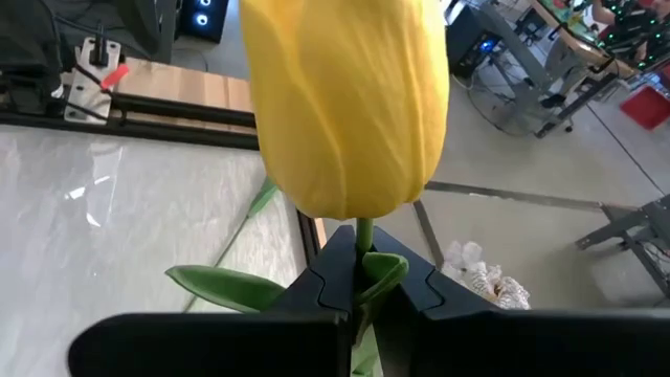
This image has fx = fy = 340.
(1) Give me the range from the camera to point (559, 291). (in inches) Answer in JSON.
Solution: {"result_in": 83.2}
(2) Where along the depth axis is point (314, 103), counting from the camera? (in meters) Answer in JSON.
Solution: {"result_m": 0.071}
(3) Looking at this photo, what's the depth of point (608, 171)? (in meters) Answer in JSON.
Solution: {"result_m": 3.541}
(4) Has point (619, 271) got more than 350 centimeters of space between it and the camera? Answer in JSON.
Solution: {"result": false}
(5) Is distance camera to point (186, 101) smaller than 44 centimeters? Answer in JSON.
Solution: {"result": false}
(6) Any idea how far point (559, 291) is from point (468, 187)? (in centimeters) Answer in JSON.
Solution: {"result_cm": 84.7}
